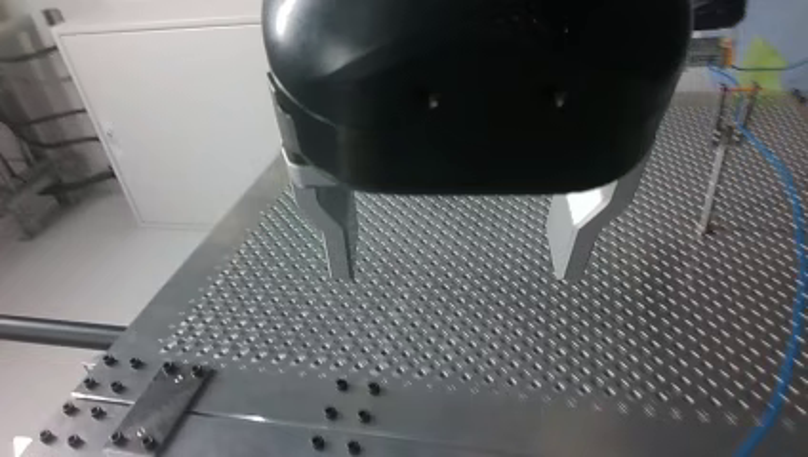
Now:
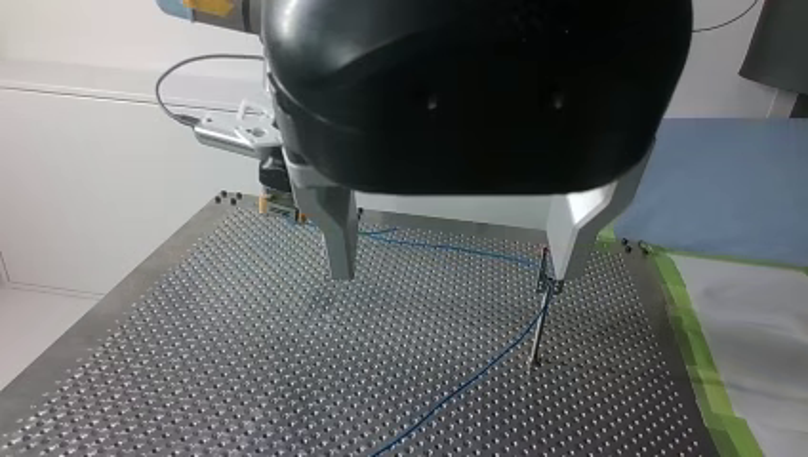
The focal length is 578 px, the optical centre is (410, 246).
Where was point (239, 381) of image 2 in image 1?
[377, 275]
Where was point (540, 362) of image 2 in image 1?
[714, 230]
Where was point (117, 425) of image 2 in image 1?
[264, 325]
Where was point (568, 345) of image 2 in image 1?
[747, 210]
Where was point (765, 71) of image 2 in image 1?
out of view
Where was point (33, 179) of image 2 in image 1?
[145, 119]
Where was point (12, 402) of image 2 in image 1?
[161, 311]
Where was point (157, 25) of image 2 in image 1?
out of view
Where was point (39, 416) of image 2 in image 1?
[188, 321]
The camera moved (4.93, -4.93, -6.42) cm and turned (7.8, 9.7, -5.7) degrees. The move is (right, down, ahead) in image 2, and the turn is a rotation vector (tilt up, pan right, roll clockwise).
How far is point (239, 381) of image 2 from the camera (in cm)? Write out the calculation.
In image 1: (377, 275)
Lens distortion: small
Corrected for the turn = (377, 275) rotated by (-7.8, -9.7, 5.7) degrees = (269, 348)
Parallax in y = 348 - 381 = -33 px
Pixels from centre = 348 - 246 = 102 px
Depth = (focal length · move down - pixels from centre · move ahead) / parallax = (578 · (-4.93) - 102 · (-6.42)) / (-33) = (-2849.54 - (-654.84)) / (-33) = -2194.7 / (-33) = 66.5 cm
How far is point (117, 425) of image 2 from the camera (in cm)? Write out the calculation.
In image 1: (264, 325)
Lens distortion: small
Corrected for the turn = (264, 325) rotated by (-7.8, -9.7, 5.7) degrees = (136, 393)
Parallax in y = 393 - 425 = -32 px
Pixels from centre = 393 - 246 = 147 px
Depth = (focal length · move down - pixels from centre · move ahead) / parallax = (578 · (-4.93) - 147 · (-6.42)) / (-32) = (-2849.54 - (-943.74)) / (-32) = -1905.8 / (-32) = 59.6 cm
